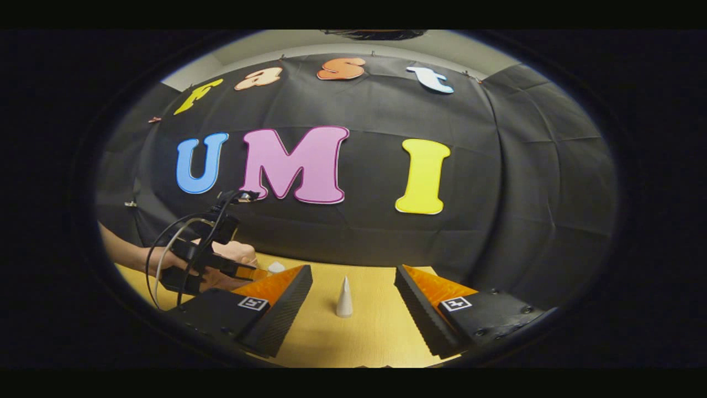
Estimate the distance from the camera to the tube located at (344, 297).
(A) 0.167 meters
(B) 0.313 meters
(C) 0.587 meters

B

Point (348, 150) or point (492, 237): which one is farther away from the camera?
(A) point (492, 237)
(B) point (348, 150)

A

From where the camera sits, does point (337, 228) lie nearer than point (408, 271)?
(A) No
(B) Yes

A

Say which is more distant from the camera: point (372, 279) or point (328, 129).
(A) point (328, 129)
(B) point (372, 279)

B

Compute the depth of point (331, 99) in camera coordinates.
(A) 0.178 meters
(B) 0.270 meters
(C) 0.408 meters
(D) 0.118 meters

C

